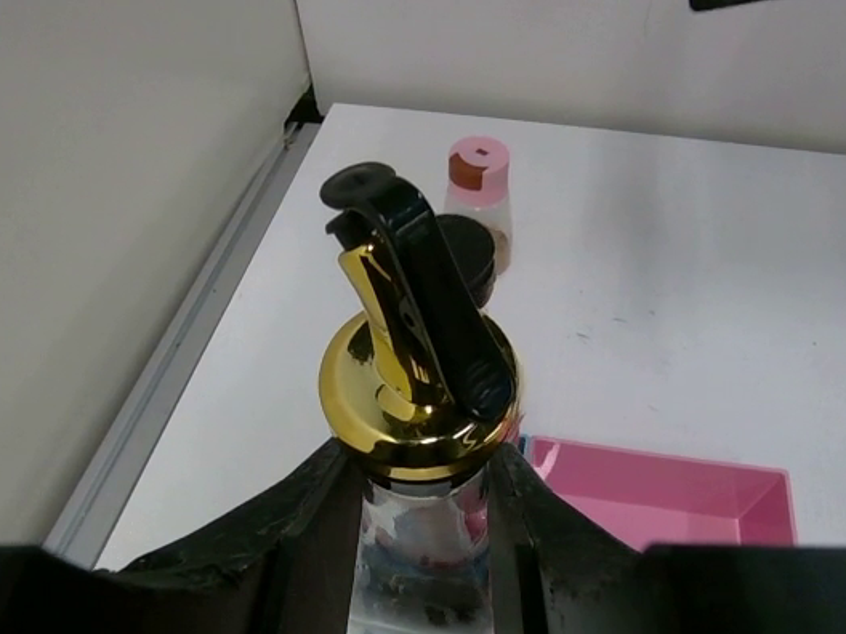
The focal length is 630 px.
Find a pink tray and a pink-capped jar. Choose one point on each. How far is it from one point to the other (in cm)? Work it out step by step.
Pink tray: at (648, 498), depth ≈ 41.0 cm
Pink-capped jar: at (479, 160), depth ≈ 46.7 cm
Gap in the image plane ≈ 26.4 cm
Depth gap = 46.7 - 41.0 = 5.7 cm
Straight-line distance = √(gap in the image plane² + depth gap²) = √(26.4² + 5.7²) = 27.0 cm
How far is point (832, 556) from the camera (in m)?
0.034
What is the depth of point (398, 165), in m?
0.637
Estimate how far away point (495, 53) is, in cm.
64.4
